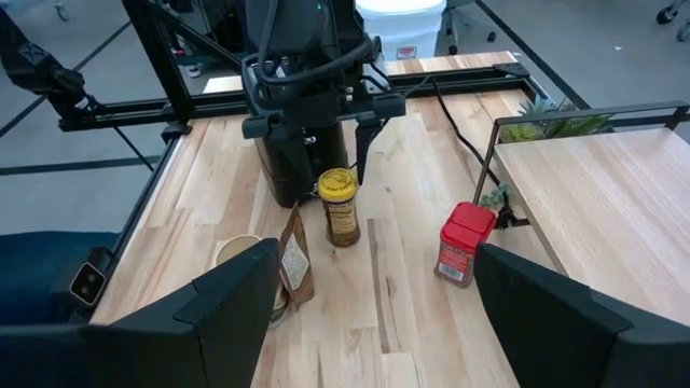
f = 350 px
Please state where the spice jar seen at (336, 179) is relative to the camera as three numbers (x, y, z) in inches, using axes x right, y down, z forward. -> (-0.5, -0.8, 16.8)
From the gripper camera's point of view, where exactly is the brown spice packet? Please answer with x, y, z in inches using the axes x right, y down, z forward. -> (-2.2, 2.4, 14.9)
